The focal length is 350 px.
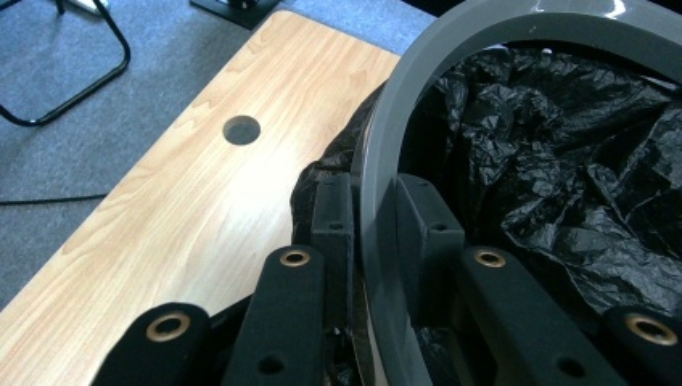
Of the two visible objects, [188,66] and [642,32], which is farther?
[188,66]

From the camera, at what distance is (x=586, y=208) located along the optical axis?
0.537ft

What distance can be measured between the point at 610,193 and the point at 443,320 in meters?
0.14

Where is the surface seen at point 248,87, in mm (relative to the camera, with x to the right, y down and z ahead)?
(-135, -155, 510)

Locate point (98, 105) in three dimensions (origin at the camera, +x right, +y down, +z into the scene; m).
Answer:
(-0.827, -0.302, 1.184)

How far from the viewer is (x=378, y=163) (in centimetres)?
10.3

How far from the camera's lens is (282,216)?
1.397ft

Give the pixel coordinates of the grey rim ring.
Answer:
(515, 24)

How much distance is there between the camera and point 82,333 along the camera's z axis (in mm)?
348

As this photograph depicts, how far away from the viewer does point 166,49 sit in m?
1.33

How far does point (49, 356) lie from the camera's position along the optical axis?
1.103 feet

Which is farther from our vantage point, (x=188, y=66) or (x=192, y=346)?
(x=188, y=66)

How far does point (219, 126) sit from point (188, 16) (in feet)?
4.00

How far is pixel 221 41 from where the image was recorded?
4.509ft

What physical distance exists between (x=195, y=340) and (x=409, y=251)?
5.1 centimetres

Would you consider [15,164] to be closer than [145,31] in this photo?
Yes

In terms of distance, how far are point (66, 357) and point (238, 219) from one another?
0.688ft

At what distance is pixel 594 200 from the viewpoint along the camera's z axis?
168 millimetres
